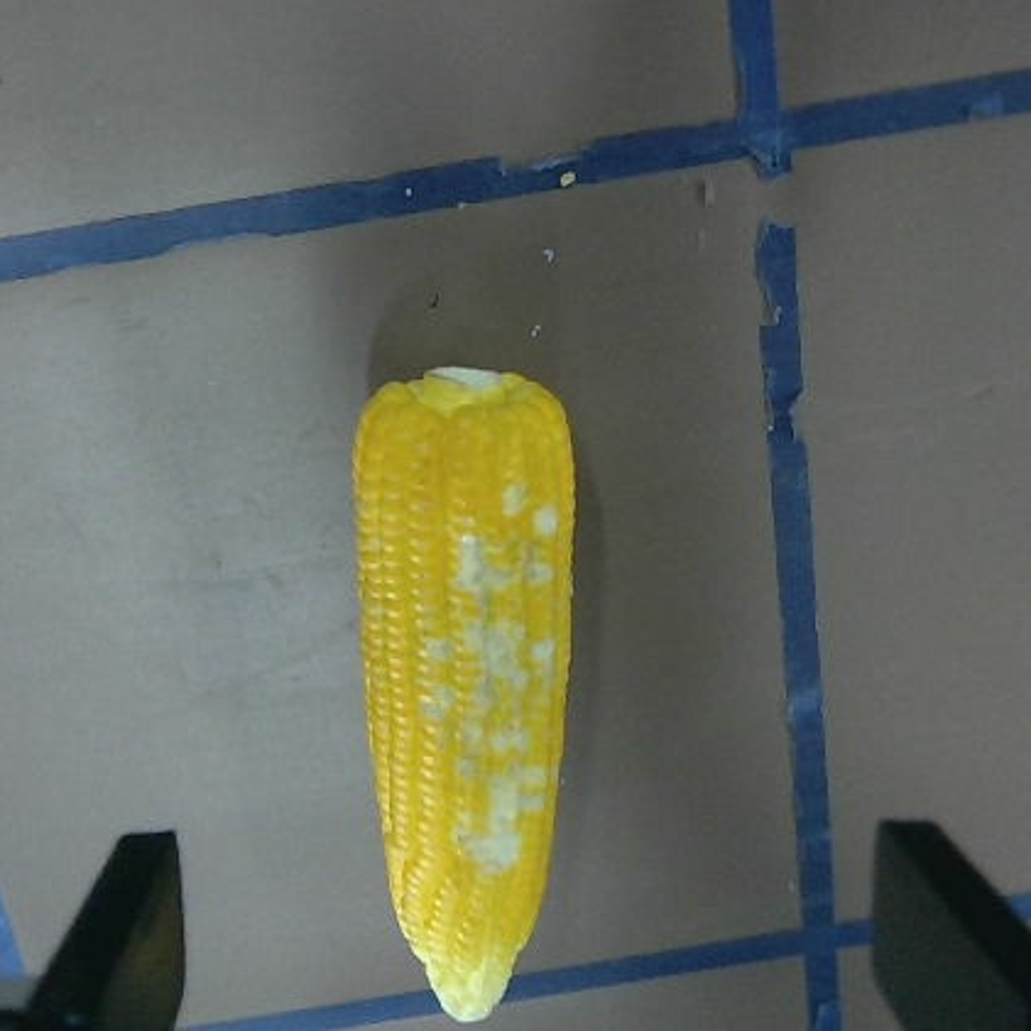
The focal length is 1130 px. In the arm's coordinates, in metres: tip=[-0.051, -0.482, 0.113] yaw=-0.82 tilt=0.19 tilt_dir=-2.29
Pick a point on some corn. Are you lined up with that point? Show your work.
Corn: at (466, 667)
Spot straight below the gripper: (483, 621)
Offset right in the image ≈ -0.003 m
Offset up in the image ≈ -0.011 m
Image right, in the arm's axes = (cos(yaw), sin(yaw)) = (cos(-0.82), sin(-0.82)) = (0.682, -0.731)
Image up, in the arm's axes = (-sin(yaw), cos(yaw)) = (0.731, 0.682)
Move = offset right · image right + offset up · image up = -0.003 · (0.682, -0.731) + (-0.011) · (0.731, 0.682) = (-0.010, -0.005) m
Goal = tip + move = (-0.051, -0.482) + (-0.010, -0.005) = (-0.061, -0.487) m
Distance to move = √((-0.010)² + (-0.005)²) = 0.011 m
Lined up (within 0.02 m)? 0.011 < 0.02, so yes
